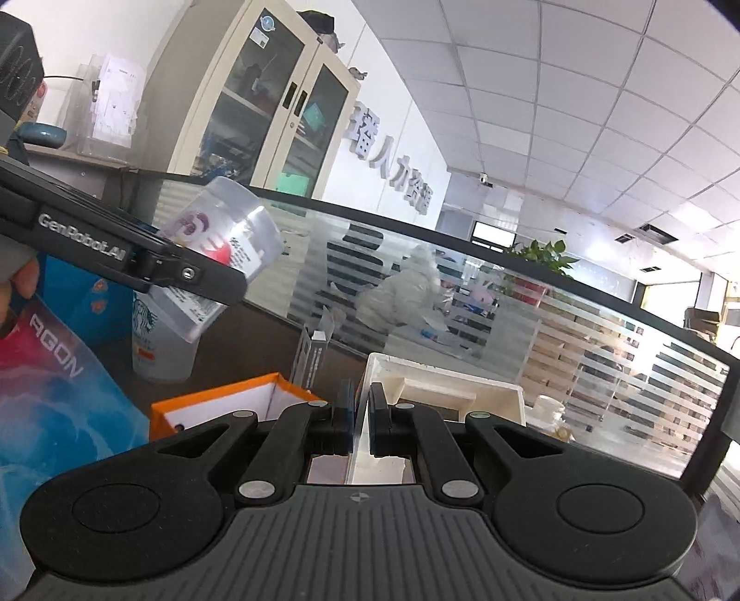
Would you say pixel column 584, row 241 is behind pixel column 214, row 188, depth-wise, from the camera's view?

Yes.

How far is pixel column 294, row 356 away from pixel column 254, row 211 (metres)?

0.44

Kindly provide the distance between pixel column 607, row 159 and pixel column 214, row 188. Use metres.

3.53

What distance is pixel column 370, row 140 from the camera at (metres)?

2.45

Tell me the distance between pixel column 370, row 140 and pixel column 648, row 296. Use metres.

4.65

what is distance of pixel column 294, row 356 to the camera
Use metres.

0.59

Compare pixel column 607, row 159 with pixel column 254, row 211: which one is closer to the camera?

pixel column 254, row 211

